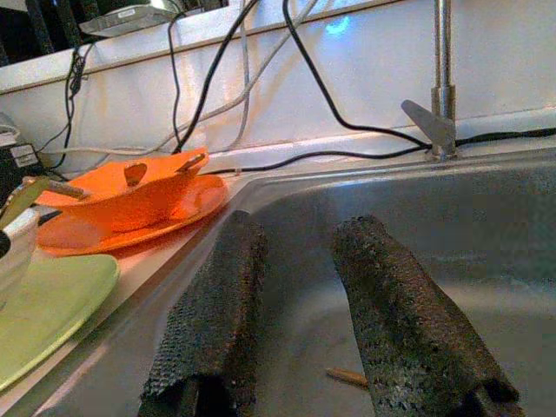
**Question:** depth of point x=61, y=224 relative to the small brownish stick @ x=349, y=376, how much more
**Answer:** 60 mm

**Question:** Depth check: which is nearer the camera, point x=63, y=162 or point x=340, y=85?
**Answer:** Point x=340, y=85

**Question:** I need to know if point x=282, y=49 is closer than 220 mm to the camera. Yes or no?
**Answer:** No

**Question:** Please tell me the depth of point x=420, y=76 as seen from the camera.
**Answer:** 457 mm

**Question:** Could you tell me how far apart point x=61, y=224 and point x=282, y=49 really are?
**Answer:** 365 mm

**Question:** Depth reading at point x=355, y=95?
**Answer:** 486 mm

